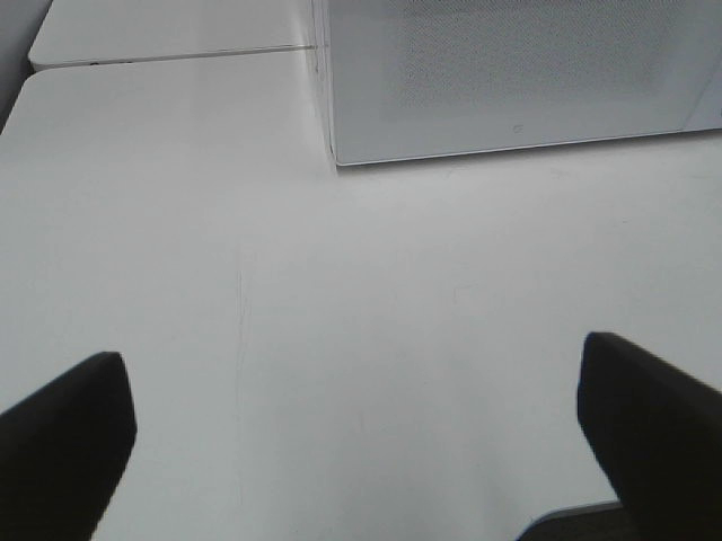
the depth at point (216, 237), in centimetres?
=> 47.8 centimetres, roughly.
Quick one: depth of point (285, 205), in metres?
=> About 0.501 metres.
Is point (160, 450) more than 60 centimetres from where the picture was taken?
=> No
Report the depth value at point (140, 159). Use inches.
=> Close to 21.8 inches.
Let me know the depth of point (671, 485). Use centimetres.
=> About 9.2 centimetres.
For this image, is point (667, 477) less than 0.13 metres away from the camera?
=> Yes
